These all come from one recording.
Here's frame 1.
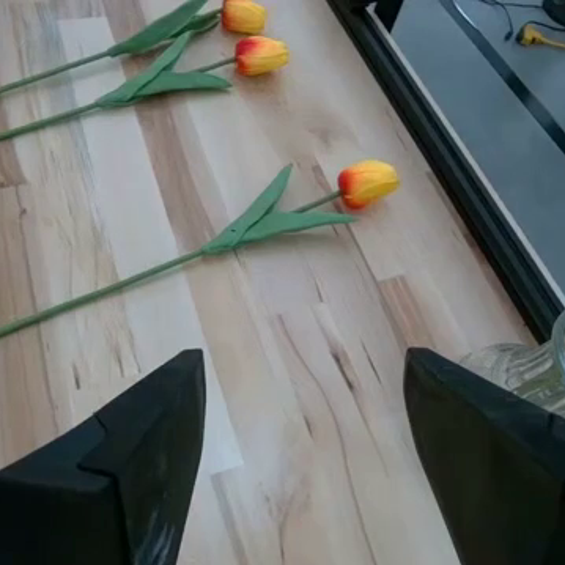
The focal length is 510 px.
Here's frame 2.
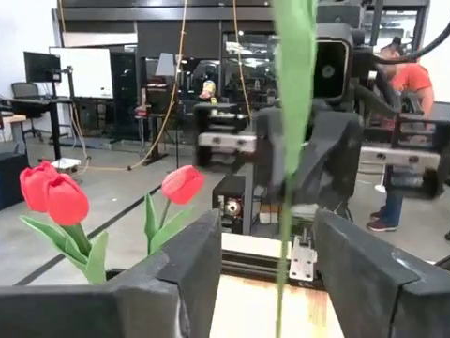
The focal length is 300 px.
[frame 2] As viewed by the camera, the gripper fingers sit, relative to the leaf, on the right.
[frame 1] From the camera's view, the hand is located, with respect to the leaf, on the right.
